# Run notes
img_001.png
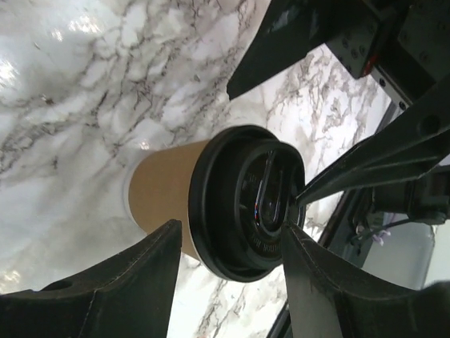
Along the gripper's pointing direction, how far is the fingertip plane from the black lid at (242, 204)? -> 0.9 cm
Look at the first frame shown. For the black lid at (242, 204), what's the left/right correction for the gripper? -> Right: 0.5 cm
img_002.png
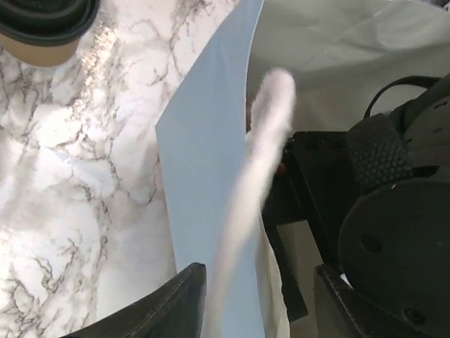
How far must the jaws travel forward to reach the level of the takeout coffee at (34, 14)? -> 19.7 cm
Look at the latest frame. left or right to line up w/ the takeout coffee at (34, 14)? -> Left
